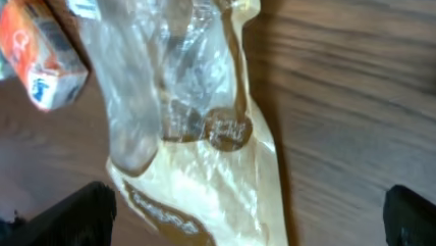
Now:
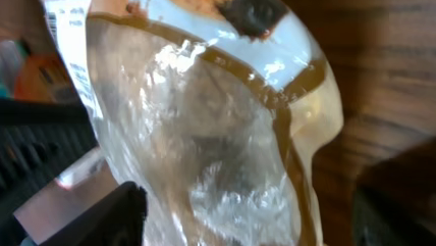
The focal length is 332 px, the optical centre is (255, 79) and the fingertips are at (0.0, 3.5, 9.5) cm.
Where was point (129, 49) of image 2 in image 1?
out of view
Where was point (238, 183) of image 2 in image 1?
[197, 59]
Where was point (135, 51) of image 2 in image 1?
out of view
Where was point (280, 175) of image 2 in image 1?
[224, 48]
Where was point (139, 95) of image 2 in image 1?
out of view
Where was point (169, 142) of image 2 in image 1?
[152, 30]
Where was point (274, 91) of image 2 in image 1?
out of view
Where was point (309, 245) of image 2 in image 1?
[242, 106]
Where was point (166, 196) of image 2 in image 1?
[147, 74]
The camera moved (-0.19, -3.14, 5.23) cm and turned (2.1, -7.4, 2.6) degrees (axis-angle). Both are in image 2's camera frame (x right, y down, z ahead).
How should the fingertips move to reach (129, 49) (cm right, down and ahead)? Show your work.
Same point in image 1: out of view, so can't triangulate
Depth by eye ~ 8.8 cm
Right of the camera = (x - centre x) * depth / focal length = (129 - 255) * 8.8 / 332 = -3.3 cm
Down from the camera = (y - centre y) * depth / focal length = (49 - 79) * 8.8 / 332 = -0.8 cm
From the fingertips = (right, down, depth) - fingertips = (-3.3, -0.8, 8.8) - (0.0, 3.5, 9.5) = (-3.3, -4.3, -0.7) cm
Would the fingertips close on that exact spot? no
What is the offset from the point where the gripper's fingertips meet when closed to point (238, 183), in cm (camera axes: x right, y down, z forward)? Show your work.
Same point in image 1: (197, 59)
Lens distortion: small
With the camera's turn undone = (197, 59) rotated by (-2.1, 7.4, -2.6) degrees = (240, 73)
Parallax in y = 73 - 183 = -110 px
Pixels from centre = 73 - 79 = -6 px
Depth = (focal length * move down - pixels from centre * move ahead) / parallax = (332 * (-3.14) - (-6) * 5.23) / (-110) = (-1042.48 - (-31.38)) / (-110) = -1011.1 / (-110) = 9.2 cm
Right of the camera = (x - centre x) * depth / focal length = (238 - 255) * 9.2 / 332 = -0.5 cm
Down from the camera = (y - centre y) * depth / focal length = (183 - 79) * 9.2 / 332 = 2.9 cm
From the fingertips = (right, down, depth) - fingertips = (-0.5, 2.9, 9.2) - (0.0, 3.5, 9.5) = (-0.5, -0.6, -0.3) cm
Would the fingertips close on that exact spot? yes
